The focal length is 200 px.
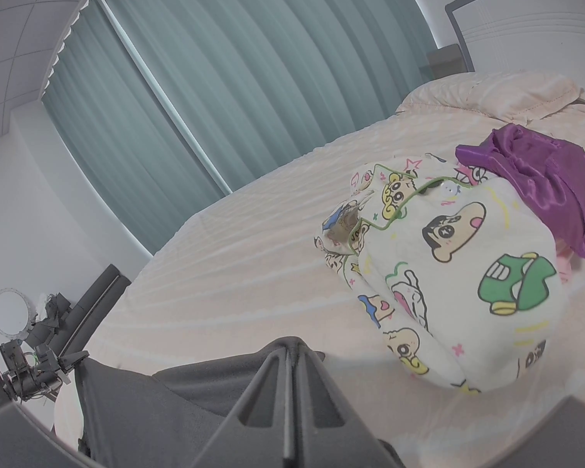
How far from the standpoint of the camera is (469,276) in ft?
0.340

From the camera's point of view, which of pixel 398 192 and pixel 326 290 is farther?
pixel 326 290

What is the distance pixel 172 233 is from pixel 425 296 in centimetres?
235.3

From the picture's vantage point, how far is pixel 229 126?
4.285 feet

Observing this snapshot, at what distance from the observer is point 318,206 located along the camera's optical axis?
450mm

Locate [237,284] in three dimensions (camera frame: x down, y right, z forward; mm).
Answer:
(94, -104, 361)

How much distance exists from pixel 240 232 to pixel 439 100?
0.858 meters

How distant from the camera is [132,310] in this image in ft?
1.853

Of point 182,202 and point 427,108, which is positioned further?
point 182,202

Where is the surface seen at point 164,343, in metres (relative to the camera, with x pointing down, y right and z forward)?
(0.217, -0.259, 0.322)

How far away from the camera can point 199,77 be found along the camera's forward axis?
3.617 ft

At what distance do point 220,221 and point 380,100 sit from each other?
1.232 metres

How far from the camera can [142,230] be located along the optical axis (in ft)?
6.565

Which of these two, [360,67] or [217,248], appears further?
[360,67]

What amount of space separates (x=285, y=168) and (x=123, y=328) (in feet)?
3.170

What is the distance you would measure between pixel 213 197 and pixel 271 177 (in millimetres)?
889

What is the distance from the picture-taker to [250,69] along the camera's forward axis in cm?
106.8

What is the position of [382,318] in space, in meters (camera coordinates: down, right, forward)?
(0.076, 0.083, 0.163)

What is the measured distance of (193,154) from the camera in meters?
1.452

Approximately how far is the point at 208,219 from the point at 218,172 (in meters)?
0.704

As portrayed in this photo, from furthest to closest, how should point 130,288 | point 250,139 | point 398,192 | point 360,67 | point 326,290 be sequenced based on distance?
point 250,139
point 360,67
point 130,288
point 326,290
point 398,192

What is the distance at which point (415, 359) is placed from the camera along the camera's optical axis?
0.403ft

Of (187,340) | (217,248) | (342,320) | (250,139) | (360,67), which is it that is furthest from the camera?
(250,139)
